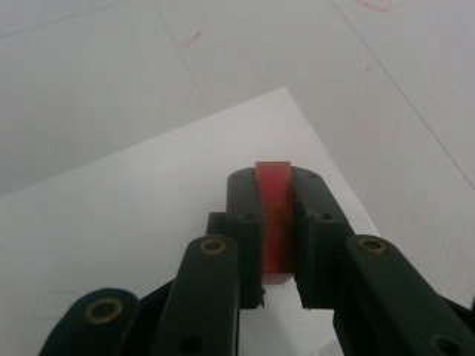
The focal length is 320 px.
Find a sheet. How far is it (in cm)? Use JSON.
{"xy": [113, 223], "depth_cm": 13.0}
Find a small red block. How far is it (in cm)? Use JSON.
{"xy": [273, 215], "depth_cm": 9.5}
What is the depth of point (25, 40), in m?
0.163
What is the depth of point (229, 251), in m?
0.070
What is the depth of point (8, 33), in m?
0.164
